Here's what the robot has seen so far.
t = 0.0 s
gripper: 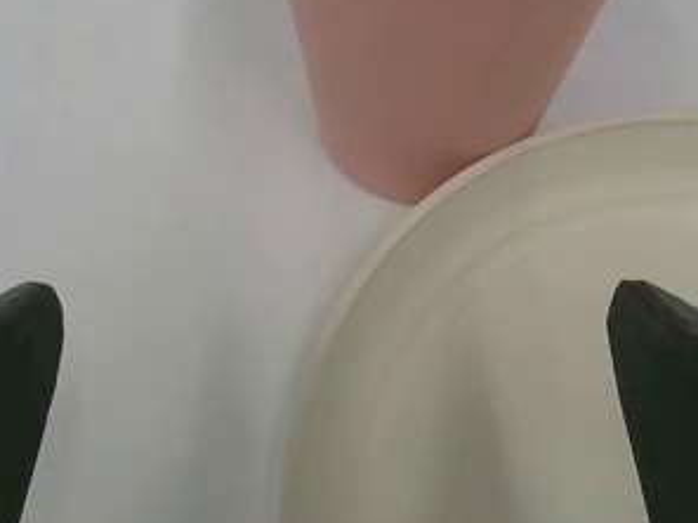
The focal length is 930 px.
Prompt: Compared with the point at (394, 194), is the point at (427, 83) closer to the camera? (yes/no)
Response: Yes

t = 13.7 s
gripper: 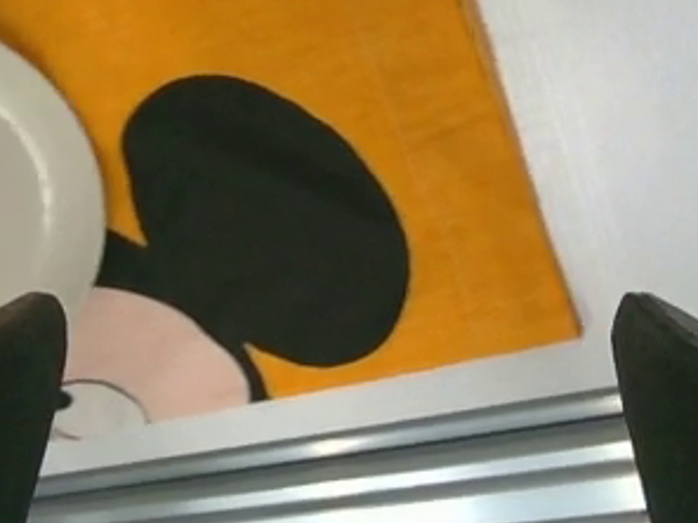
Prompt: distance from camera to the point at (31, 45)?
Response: 0.453 m

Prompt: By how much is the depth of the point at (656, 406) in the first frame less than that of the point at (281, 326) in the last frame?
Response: 0.347 m

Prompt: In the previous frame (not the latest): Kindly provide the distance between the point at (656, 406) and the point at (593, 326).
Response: 0.099 m

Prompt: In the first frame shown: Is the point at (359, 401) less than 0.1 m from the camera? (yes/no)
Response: No

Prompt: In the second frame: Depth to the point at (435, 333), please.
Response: 0.454 m

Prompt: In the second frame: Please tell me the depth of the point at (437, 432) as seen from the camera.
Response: 0.482 m

